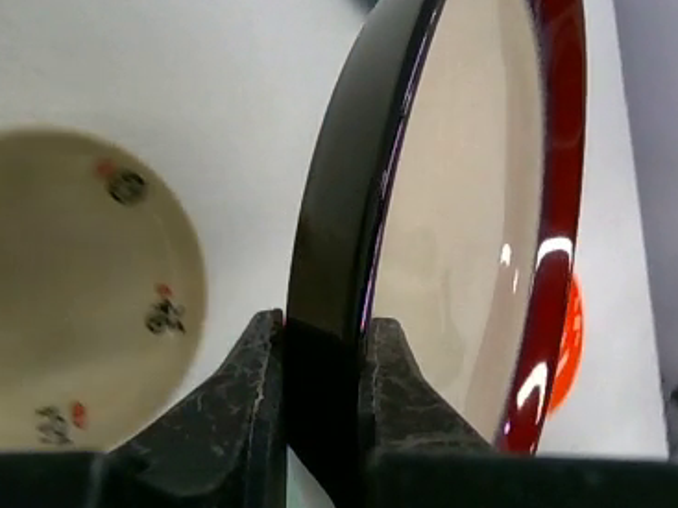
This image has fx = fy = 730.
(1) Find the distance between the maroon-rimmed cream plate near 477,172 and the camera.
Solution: Approx. 21.9 cm
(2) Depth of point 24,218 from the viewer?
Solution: Approx. 32.3 cm
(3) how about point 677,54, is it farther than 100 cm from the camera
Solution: Nope
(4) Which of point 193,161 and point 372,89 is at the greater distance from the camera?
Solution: Point 193,161
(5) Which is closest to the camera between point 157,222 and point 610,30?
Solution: Point 157,222
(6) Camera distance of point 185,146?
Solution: Approx. 38.2 cm
